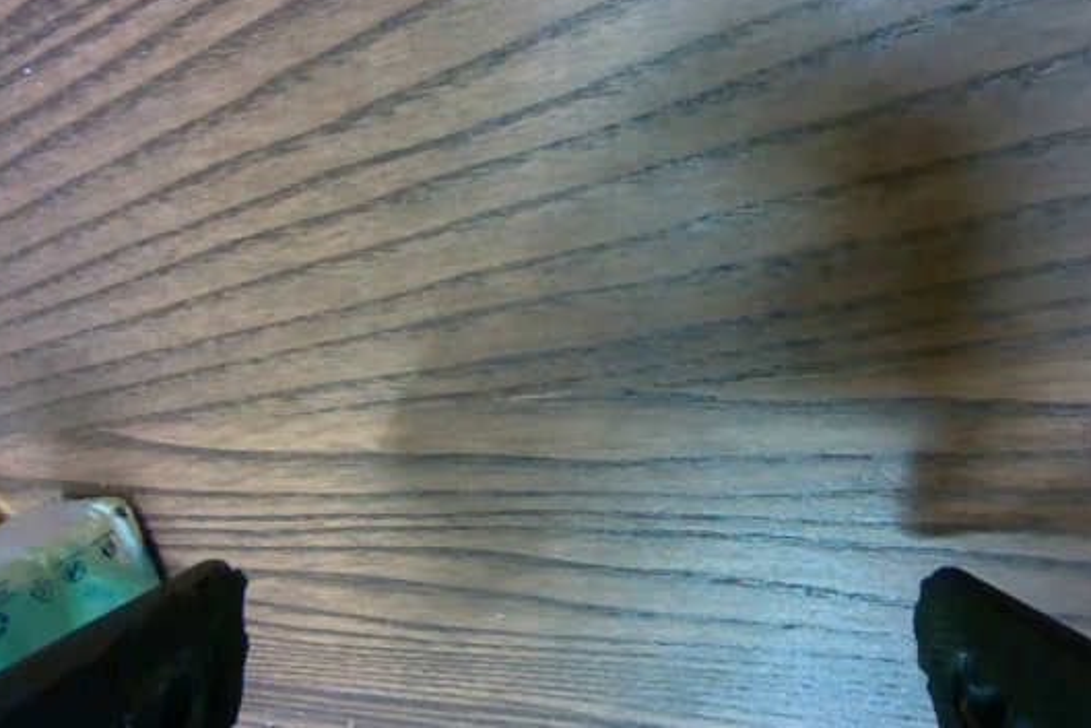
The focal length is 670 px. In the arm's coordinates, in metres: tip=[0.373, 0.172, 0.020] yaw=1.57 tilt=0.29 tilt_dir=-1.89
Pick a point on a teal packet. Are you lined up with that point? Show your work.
Teal packet: pixel (56, 566)
Spot straight below the gripper: (639, 500)
Offset right in the picture: about -0.125 m
Offset up in the picture: about -0.028 m
Picture right, in the arm's axes = (cos(yaw), sin(yaw)) = (cos(1.57), sin(1.57)) = (0.001, 1.000)
Picture up, in the arm's axes = (-sin(yaw), cos(yaw)) = (-1.000, 0.001)
Move = offset right * picture right + offset up * picture up = -0.125 * (0.001, 1.000) + (-0.028) * (-1.000, 0.001) = (0.028, -0.125) m
New position = tip + move = (0.373, 0.172) + (0.028, -0.125) = (0.401, 0.047) m
Distance to move = sqrt(0.028^2 + (-0.125)^2) = 0.128 m
Lined up (within 0.02 m)? 0.128 >= 0.02, so no
